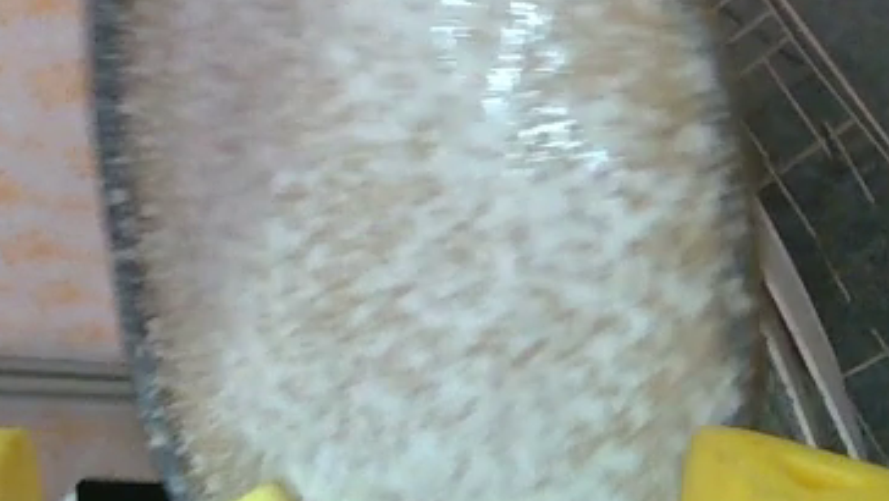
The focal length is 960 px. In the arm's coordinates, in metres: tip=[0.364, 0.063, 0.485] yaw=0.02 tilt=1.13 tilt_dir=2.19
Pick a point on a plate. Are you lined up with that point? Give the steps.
Plate: at (448, 245)
Where the gripper would land, going straight down: right of the image
Error right in the image ≈ -0.058 m
Error up in the image ≈ 0.047 m
Image right, in the arm's axes = (cos(yaw), sin(yaw)) = (cos(0.02), sin(0.02)) = (1.000, 0.020)
Image up, in the arm's axes = (-sin(yaw), cos(yaw)) = (-0.020, 1.000)
Move = error right * image right + error up * image up = -0.058 * (1.000, 0.020) + 0.047 * (-0.020, 1.000) = (-0.059, 0.046) m
Target = tip + move = (0.364, 0.063) + (-0.059, 0.046) = (0.305, 0.109) m
Length of the move = sqrt((-0.059)^2 + 0.046^2) = 0.075 m
Lined up (within 0.02 m)? 0.075 >= 0.02, so no
